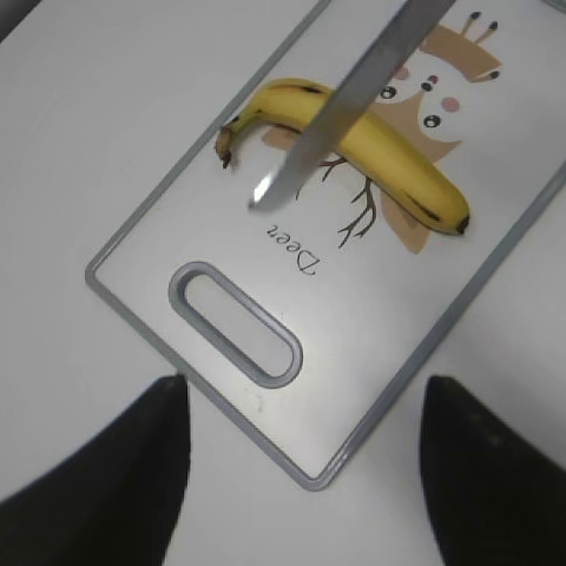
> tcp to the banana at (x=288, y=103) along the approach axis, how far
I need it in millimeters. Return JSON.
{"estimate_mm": 308}
